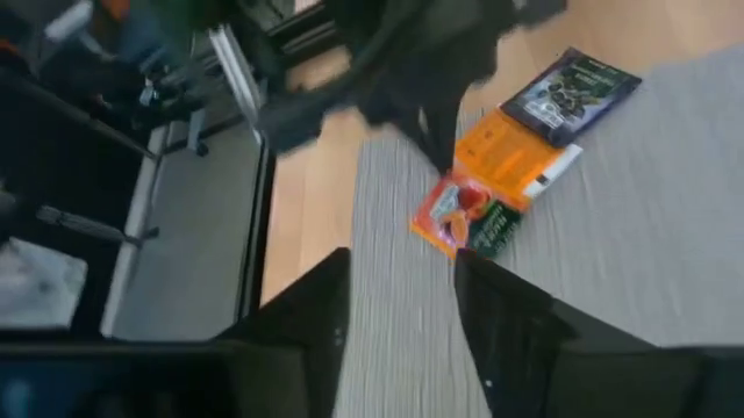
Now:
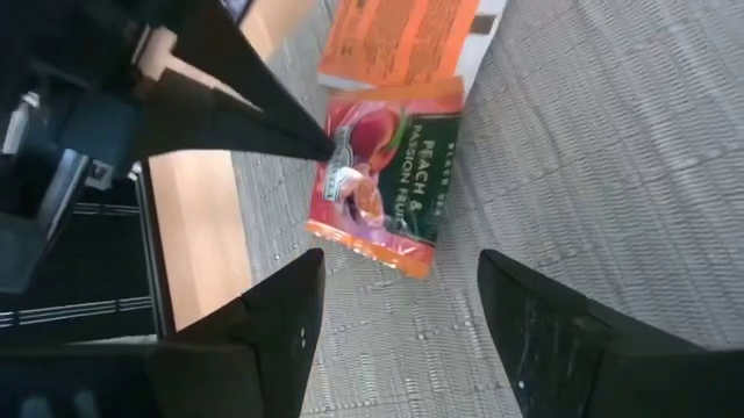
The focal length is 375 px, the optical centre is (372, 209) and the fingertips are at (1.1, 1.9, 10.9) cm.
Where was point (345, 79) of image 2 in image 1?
[464, 164]
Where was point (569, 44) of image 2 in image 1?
[577, 206]
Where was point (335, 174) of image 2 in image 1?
[441, 207]
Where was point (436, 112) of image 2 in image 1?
[510, 205]
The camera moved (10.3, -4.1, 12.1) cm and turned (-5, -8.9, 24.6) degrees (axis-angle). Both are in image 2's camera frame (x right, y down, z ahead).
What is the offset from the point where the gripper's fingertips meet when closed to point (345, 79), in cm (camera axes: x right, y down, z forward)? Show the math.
Match in image 1: (464, 164)
Lens distortion: small
Corrected for the turn = (464, 164) rotated by (5, 8.9, -24.6) degrees = (493, 79)
Shift in x = 493 - 345 = 148 px
Pixels from centre = 493 - 372 = 121 px
Depth = (focal length * move right - pixels from centre * move ahead) / shift = (375 * 10.3 - 121 * 12.1) / 148 = (3862.5 - 1464.1) / 148 = 2398.4 / 148 = 16.2 cm
Right of the camera = (x - centre x) * depth / focal length = (345 - 372) * 16.2 / 375 = -1.2 cm
Down from the camera = (y - centre y) * depth / focal length = (79 - 209) * 16.2 / 375 = -5.6 cm
Offset = (right, down, depth) - fingertips = (-1.2, -5.6, 16.2) - (1.1, 1.9, 10.9) = (-2.3, -7.5, 5.3) cm
Is that point where the fingertips would close? no
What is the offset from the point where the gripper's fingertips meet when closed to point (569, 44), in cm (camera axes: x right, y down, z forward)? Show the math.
Match in image 1: (577, 206)
Lens distortion: small
Corrected for the turn = (577, 206) rotated by (5, 8.9, -24.6) degrees = (632, 63)
Shift in x = 632 - 569 = 63 px
Pixels from centre = 632 - 372 = 260 px
Depth = (focal length * move right - pixels from centre * move ahead) / shift = (375 * 10.3 - 260 * 12.1) / 63 = (3862.5 - 3146) / 63 = 716.5 / 63 = 11.4 cm
Right of the camera = (x - centre x) * depth / focal length = (569 - 372) * 11.4 / 375 = 6.0 cm
Down from the camera = (y - centre y) * depth / focal length = (44 - 209) * 11.4 / 375 = -5.0 cm
Offset = (right, down, depth) - fingertips = (6.0, -5.0, 11.4) - (1.1, 1.9, 10.9) = (4.9, -6.9, 0.5) cm
Is that point where the fingertips would close? no
